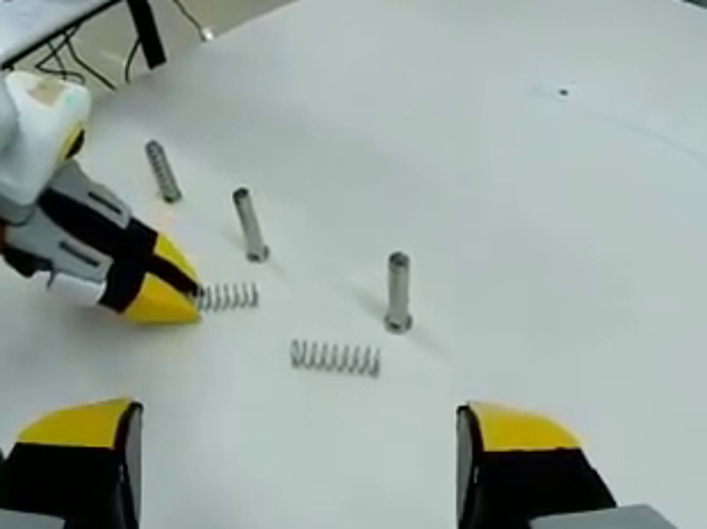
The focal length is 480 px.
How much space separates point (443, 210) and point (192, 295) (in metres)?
0.192

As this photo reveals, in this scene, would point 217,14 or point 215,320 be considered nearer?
point 215,320

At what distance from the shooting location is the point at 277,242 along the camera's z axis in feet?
1.146

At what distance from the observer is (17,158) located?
18.6 centimetres

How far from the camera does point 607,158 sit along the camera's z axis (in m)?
0.389

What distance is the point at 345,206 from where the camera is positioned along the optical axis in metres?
0.369

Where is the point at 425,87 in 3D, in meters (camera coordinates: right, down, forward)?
(0.081, -0.186, 0.488)

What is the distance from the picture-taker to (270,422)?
255mm

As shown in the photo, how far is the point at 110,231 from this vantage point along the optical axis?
27.4 centimetres

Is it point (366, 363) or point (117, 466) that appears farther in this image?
point (366, 363)

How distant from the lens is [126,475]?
81 millimetres

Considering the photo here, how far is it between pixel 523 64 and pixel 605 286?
0.333 meters

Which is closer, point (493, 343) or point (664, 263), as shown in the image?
point (493, 343)

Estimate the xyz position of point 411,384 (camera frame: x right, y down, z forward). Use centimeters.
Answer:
(3.4, 6.8, 26.7)

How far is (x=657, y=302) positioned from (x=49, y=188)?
1.311ft

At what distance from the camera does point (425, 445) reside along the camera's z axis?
242 millimetres

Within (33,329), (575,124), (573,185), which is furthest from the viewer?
(575,124)

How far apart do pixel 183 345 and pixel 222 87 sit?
0.356 meters

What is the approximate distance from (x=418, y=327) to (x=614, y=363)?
0.127 meters

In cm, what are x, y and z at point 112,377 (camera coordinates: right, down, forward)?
(-14.9, 7.6, 27.4)

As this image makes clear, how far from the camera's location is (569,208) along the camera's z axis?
0.351 meters

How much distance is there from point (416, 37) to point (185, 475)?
0.569 metres

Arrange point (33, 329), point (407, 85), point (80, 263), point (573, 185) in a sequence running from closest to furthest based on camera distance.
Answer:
1. point (80, 263)
2. point (33, 329)
3. point (573, 185)
4. point (407, 85)
